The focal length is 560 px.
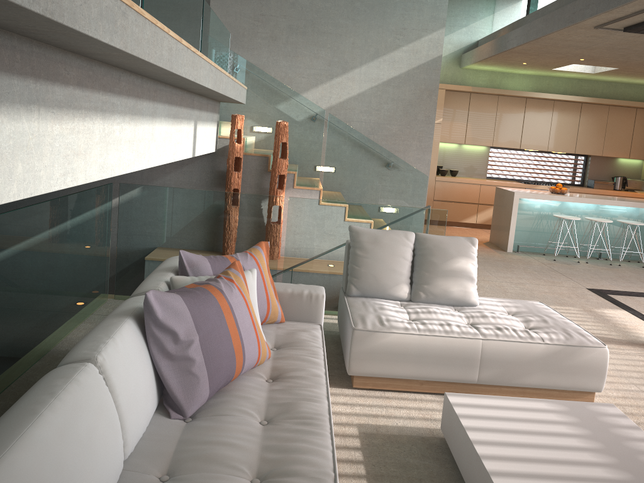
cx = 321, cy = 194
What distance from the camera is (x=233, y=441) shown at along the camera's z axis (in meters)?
1.99

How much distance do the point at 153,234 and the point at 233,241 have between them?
65 centimetres

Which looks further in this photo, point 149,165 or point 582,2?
point 582,2

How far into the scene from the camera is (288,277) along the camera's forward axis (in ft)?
15.3

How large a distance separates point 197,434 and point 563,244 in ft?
25.0

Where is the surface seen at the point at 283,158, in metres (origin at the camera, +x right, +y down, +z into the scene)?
(-0.45, -0.43, 6.47)

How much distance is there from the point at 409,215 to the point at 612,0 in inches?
118

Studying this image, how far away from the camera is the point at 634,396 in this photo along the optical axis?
363 cm

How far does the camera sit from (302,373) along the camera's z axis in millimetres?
2605

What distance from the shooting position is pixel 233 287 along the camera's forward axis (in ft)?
8.31

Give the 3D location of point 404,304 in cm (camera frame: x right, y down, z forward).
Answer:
(58, 77, 392)

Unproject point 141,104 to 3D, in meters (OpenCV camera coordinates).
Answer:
(-1.09, -0.55, 3.36)

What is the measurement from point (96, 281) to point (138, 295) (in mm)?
2005

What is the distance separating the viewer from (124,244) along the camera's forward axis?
458cm

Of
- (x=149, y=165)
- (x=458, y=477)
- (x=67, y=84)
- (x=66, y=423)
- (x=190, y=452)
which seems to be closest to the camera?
(x=66, y=423)

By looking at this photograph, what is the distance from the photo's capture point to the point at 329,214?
4.61m

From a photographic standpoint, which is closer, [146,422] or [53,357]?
[146,422]

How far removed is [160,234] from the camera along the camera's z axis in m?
4.58

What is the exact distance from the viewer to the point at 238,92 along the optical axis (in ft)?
18.8

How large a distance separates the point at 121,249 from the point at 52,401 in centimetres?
325

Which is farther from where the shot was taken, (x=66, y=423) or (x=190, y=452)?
(x=190, y=452)

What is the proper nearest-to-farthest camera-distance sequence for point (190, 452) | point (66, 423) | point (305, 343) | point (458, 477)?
point (66, 423)
point (190, 452)
point (458, 477)
point (305, 343)

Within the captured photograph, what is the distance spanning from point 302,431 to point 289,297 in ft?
4.11
